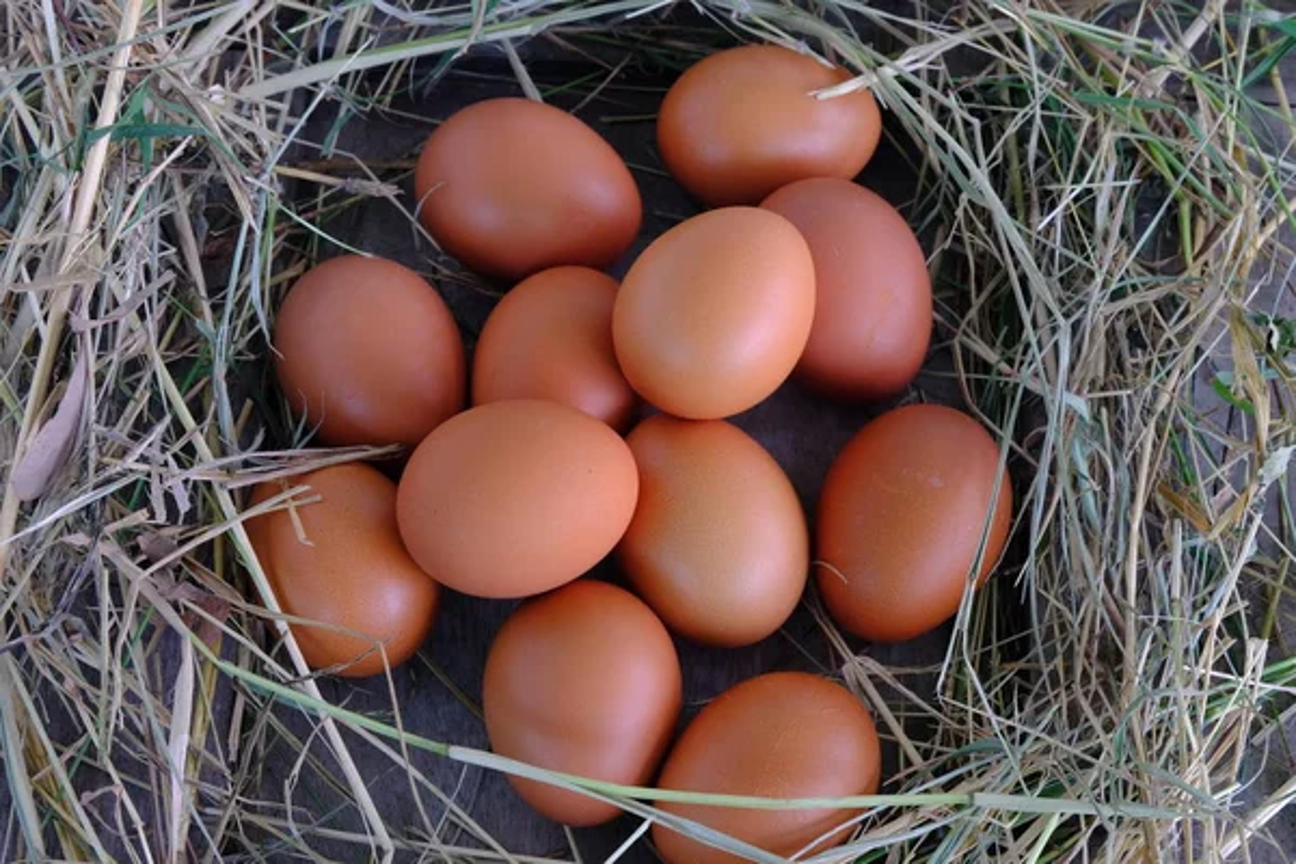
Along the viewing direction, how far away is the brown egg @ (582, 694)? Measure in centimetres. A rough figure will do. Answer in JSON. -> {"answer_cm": 43}
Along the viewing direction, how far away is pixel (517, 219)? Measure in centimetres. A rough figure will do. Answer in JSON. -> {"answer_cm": 48}
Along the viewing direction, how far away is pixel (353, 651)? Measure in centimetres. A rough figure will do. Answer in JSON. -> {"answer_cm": 44}
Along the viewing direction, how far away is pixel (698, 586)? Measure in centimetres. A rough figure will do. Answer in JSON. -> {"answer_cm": 44}
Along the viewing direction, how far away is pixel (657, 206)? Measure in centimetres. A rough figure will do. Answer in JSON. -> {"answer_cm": 52}
